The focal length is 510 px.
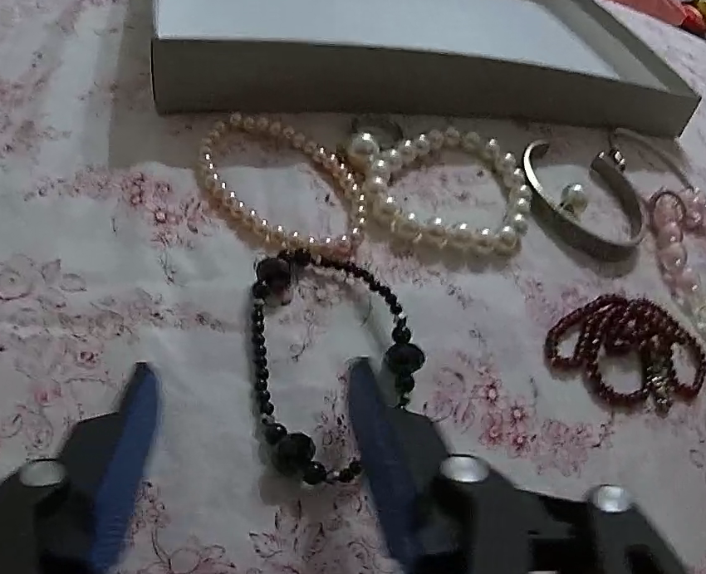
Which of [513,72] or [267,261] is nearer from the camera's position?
[267,261]

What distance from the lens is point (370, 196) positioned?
180mm

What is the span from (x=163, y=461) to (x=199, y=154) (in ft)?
0.36

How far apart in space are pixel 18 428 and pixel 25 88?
158 millimetres

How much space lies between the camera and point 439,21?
0.971ft

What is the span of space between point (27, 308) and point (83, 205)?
0.141 feet

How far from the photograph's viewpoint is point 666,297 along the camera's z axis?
19.3 centimetres

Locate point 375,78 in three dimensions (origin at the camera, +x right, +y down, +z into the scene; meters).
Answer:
(0.011, -0.084, 0.198)

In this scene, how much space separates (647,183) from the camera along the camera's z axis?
9.55 inches

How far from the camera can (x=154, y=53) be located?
16.3 centimetres

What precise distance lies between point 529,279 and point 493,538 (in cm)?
12.5

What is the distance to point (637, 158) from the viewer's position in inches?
10.06

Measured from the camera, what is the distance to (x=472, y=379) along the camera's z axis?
14.9 centimetres

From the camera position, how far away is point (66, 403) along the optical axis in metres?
0.11

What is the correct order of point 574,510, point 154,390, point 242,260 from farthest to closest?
point 242,260 > point 154,390 > point 574,510

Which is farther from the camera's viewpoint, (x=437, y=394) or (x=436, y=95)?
(x=436, y=95)

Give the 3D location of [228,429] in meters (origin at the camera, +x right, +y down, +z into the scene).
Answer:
(-0.030, 0.036, 0.123)

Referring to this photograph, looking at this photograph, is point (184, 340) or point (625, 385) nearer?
point (184, 340)

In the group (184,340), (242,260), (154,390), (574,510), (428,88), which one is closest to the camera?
(574,510)

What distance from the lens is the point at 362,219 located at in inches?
6.76

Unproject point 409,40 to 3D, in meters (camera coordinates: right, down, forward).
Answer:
(0.036, -0.138, 0.267)

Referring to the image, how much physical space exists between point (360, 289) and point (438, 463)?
7.9cm
